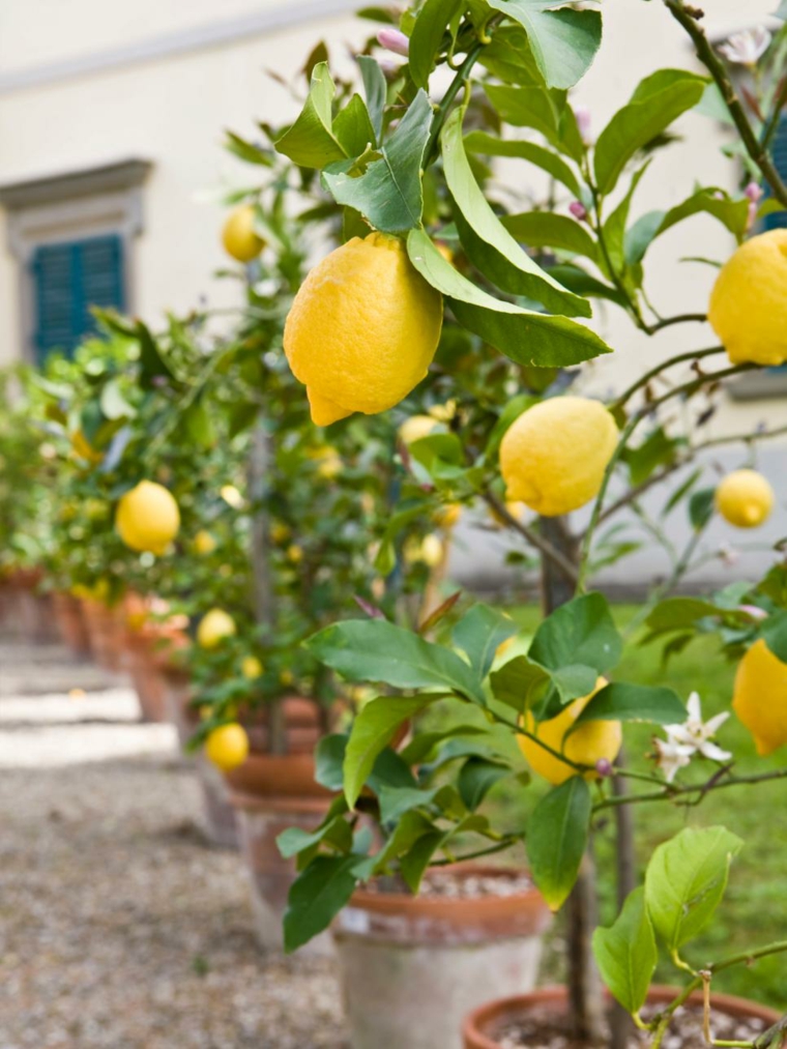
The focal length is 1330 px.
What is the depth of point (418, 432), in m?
1.481
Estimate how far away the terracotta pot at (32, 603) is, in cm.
674.6
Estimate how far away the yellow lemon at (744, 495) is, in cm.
121.3
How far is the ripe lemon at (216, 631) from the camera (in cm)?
254.3
